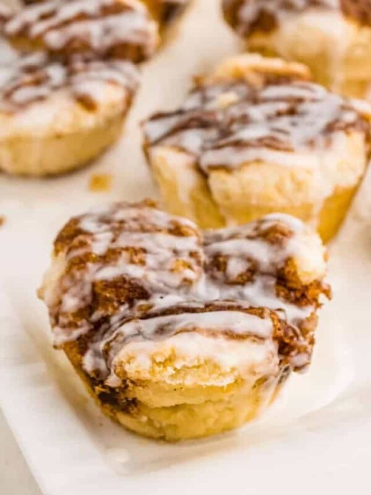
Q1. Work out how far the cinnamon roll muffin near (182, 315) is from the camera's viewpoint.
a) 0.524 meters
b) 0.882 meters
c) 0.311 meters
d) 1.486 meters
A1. c)

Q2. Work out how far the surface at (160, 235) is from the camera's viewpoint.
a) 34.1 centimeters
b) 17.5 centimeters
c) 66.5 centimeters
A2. a)

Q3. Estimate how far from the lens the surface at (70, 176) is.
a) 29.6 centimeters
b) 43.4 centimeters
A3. b)

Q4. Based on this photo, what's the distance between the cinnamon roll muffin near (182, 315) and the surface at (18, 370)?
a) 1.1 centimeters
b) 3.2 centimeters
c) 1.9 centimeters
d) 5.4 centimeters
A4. d)

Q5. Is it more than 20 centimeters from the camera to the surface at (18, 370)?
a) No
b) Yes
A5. b)

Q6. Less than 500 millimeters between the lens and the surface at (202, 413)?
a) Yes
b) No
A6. a)

